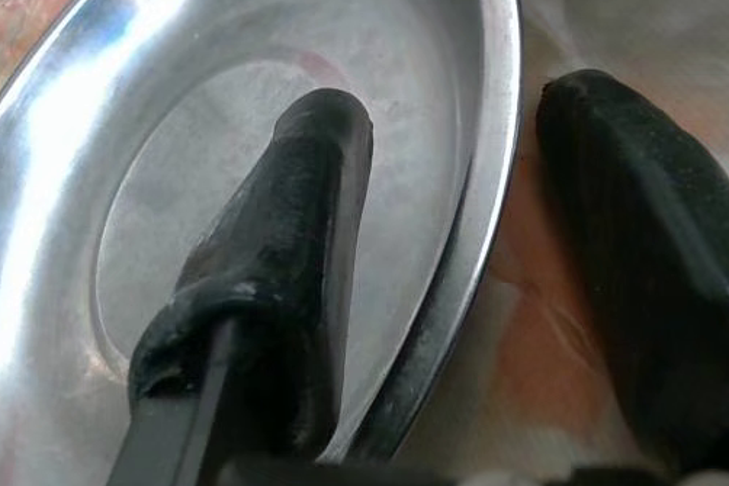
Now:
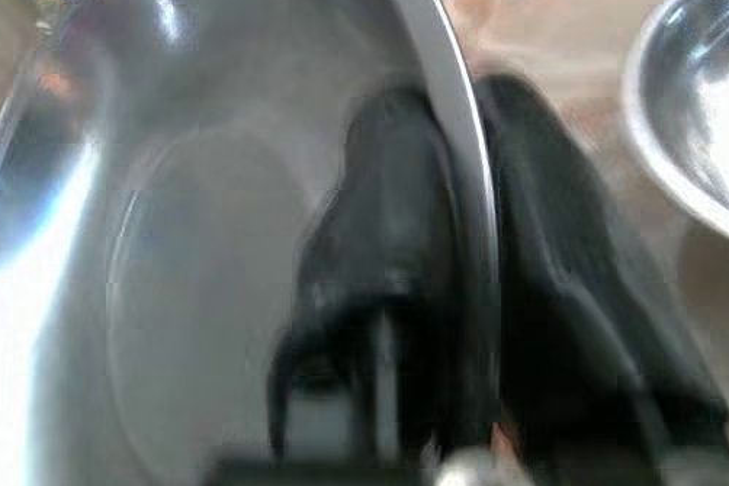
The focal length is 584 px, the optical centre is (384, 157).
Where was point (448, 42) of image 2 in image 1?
moved
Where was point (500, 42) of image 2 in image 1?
out of view
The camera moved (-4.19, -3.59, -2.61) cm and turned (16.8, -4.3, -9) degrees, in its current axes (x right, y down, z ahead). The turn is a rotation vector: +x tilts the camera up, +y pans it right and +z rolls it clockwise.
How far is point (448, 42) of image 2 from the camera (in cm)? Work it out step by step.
Same point in image 1: it moved, so can't triangulate
Depth ≈ 7.7 cm
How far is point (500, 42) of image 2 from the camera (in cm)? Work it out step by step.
Same point in image 1: out of view, so can't triangulate
Depth ≈ 27.8 cm
